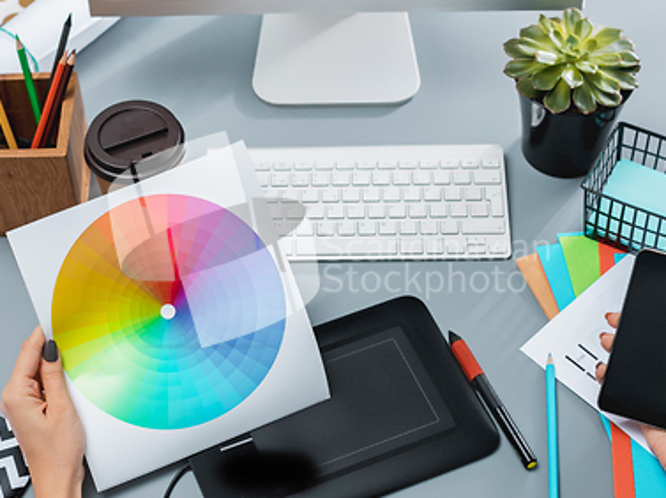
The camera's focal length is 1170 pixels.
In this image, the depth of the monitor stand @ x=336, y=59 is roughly 122.4 cm.
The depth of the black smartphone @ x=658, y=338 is 99.4 cm.
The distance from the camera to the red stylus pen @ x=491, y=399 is 101.8 cm.
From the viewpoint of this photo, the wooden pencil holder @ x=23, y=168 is 104.7 cm away.
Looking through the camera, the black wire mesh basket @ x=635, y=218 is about 105.9 cm away.
